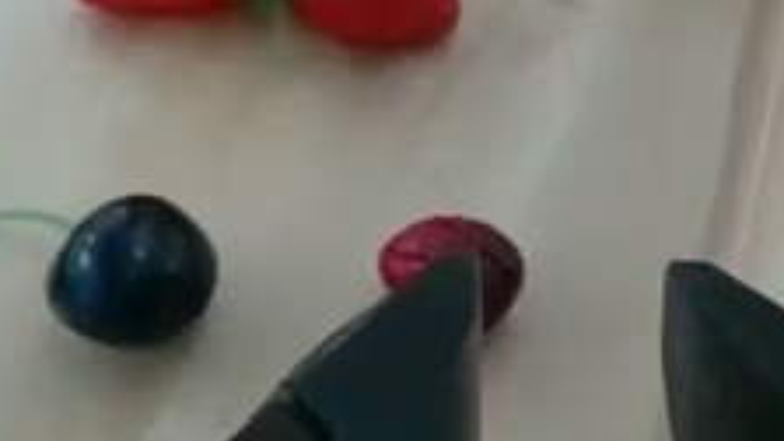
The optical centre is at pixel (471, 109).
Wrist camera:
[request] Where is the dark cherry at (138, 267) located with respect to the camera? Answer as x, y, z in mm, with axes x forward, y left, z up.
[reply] [174, 51, -24]
